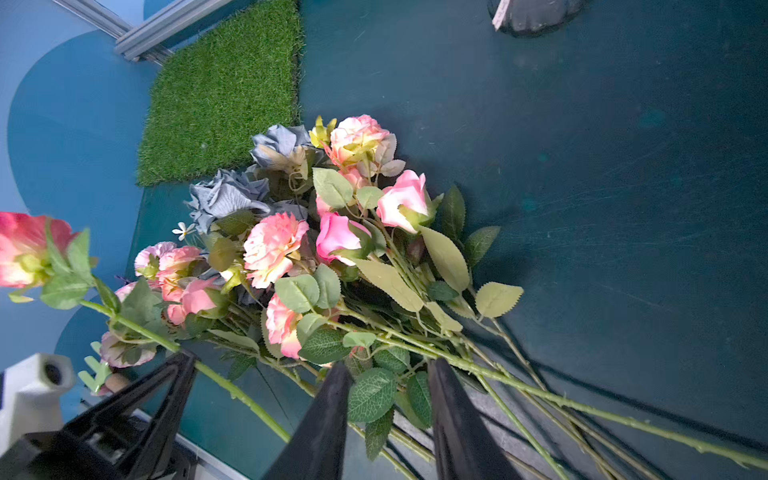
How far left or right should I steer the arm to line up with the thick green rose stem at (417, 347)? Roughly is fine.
Right: 25mm.

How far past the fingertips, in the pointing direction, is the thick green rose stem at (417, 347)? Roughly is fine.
Approx. 113mm.

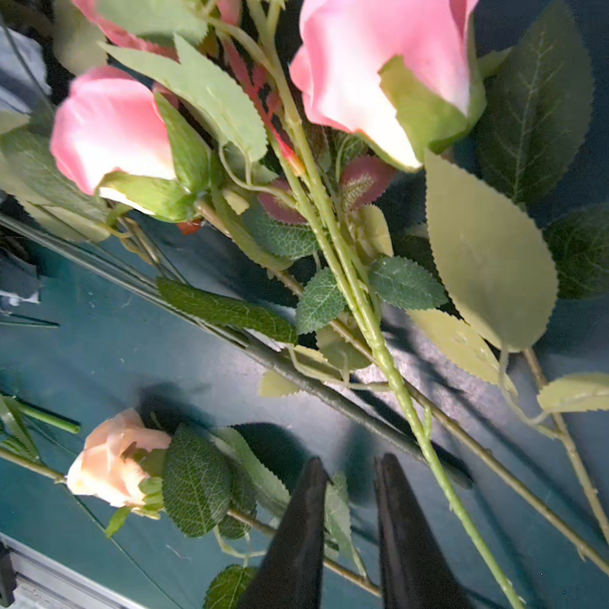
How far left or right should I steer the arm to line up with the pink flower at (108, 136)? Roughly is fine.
Left: 95mm.

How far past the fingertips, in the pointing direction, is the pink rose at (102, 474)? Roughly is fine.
Approx. 60mm.

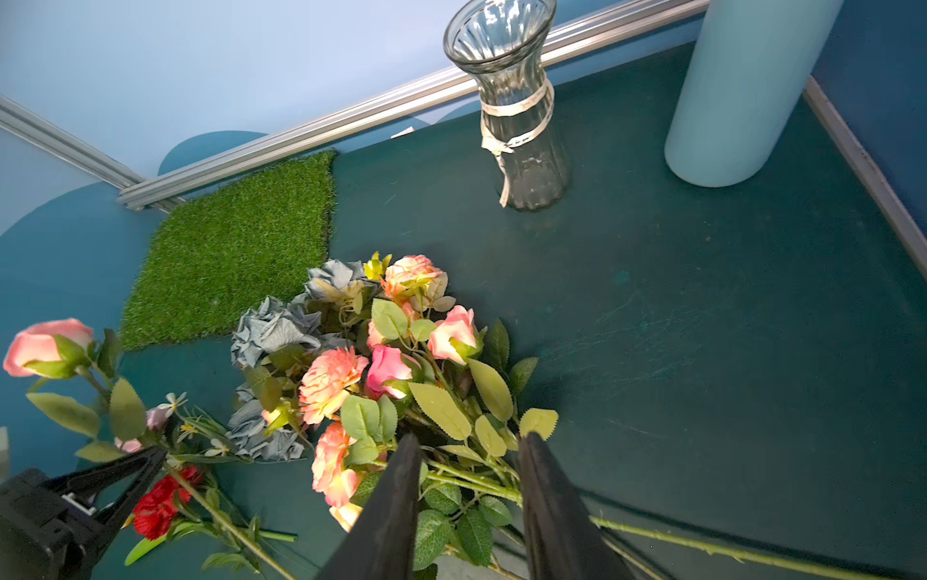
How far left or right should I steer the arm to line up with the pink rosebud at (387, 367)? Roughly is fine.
Left: 85mm.

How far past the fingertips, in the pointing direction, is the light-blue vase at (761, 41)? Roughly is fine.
Approx. 225mm.

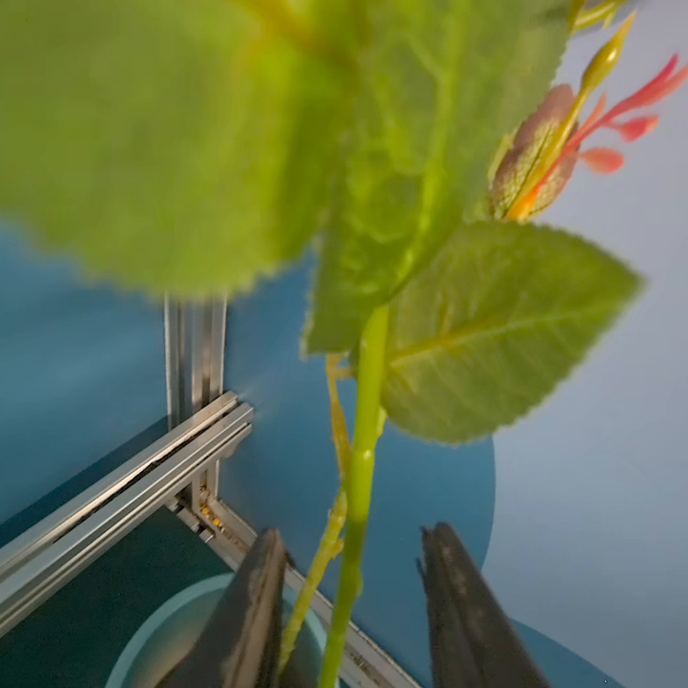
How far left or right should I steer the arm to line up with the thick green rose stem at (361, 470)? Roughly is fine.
Left: 2mm.

